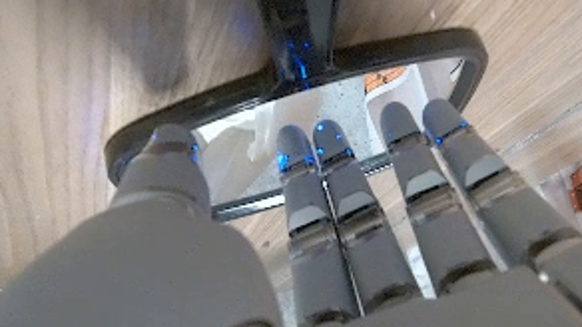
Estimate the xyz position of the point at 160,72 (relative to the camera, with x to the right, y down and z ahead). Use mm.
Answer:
(-44, -28, 161)

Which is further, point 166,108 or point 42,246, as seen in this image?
point 42,246

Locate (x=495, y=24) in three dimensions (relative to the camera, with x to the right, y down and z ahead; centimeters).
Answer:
(9.3, -5.8, 19.6)

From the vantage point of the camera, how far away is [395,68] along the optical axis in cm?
17.5

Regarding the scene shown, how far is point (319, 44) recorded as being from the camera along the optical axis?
15.1 centimetres

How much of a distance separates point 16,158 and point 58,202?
0.051 meters

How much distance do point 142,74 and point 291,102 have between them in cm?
5.5

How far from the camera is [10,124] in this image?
0.540 ft

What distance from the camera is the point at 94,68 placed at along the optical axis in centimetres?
15.0

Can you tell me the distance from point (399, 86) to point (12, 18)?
0.446 feet

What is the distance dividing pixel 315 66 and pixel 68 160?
0.113 meters

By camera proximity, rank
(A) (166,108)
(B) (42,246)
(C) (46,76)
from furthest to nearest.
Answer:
(B) (42,246) → (A) (166,108) → (C) (46,76)

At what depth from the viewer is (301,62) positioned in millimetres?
156

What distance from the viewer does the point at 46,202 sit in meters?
0.227

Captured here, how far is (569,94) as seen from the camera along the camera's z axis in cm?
32.2

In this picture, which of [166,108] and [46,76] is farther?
[166,108]

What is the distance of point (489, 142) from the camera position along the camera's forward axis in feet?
1.214

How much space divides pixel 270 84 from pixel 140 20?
0.048 m

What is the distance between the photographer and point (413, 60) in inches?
6.87

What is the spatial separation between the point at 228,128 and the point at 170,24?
0.158 feet

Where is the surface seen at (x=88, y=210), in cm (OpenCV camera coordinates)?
(-10.6, 2.4, 24.7)

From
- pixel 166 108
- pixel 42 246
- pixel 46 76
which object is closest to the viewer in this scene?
pixel 46 76
